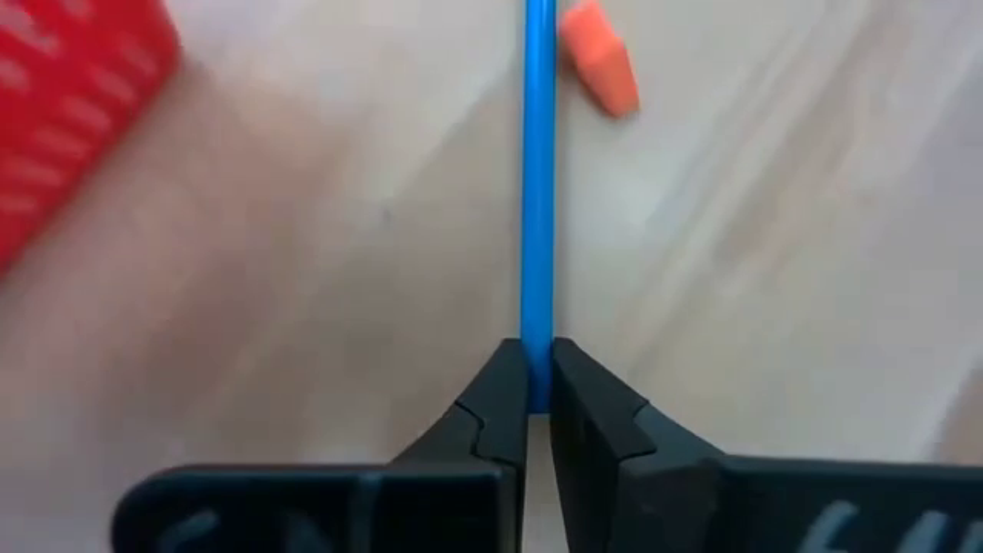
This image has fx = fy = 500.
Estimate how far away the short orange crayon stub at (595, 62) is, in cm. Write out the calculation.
Physical size: about 1.1 cm
Edges: (577, 72), (625, 47)
Apparent size = sqrt((625 - 577)^2 + (72 - 47)^2) = 54 px
Depth = focal length * physical size / apparent size = 500 * 1.1 / 54 = 10.2 cm
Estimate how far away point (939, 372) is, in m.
0.116
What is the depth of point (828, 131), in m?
0.114
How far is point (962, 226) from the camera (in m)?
0.117
